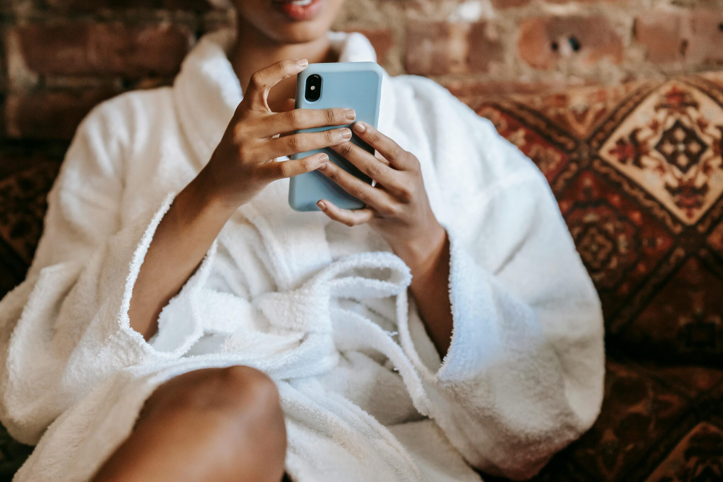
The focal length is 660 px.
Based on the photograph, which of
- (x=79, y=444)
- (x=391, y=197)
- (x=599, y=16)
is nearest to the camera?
(x=79, y=444)

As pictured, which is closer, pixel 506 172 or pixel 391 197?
pixel 391 197

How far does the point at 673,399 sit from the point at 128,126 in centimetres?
81

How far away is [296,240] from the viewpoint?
0.81 m

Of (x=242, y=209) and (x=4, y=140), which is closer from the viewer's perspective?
(x=242, y=209)

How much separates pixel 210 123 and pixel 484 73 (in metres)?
0.52

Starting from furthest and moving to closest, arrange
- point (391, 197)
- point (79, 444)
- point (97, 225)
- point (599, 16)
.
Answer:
point (599, 16) → point (97, 225) → point (391, 197) → point (79, 444)

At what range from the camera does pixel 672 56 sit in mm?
1147

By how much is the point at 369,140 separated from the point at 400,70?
0.54 meters

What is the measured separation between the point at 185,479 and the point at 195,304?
0.91 ft

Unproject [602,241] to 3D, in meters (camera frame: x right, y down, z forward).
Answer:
(0.33, 0.00, 0.93)

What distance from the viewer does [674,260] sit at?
0.90m

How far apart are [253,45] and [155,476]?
67 centimetres

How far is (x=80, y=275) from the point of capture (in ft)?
2.50

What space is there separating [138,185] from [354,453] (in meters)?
0.46

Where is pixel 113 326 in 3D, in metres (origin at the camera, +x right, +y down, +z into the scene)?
(-0.26, 0.09, 0.68)

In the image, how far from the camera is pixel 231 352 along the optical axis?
0.74 m

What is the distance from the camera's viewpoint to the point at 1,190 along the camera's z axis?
3.27ft

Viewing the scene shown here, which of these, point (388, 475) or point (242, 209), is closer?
point (388, 475)

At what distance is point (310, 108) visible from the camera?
0.69 meters

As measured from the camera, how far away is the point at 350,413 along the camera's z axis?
0.72 meters

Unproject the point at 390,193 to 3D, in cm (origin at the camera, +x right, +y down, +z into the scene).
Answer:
(3, -5, 72)

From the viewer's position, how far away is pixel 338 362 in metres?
0.81
